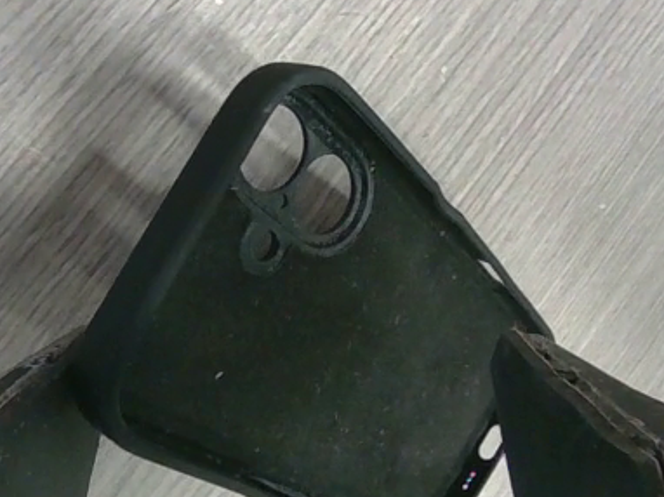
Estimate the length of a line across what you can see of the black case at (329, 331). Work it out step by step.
True span ≈ 7.7 cm
Edges: (230, 489), (428, 177)
Span in pixels = √((428 - 230)² + (489 - 177)²) = 370 px
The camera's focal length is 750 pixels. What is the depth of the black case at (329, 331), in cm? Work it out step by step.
Distance from the camera = focal length · true span / span in pixels = 750 · 7.7 / 370 = 15.6 cm
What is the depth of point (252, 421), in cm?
15.0
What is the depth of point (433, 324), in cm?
18.3
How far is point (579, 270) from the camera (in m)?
0.246
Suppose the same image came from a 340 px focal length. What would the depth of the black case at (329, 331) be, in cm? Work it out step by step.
Distance from the camera = focal length · true span / span in pixels = 340 · 7.7 / 370 = 7.1 cm
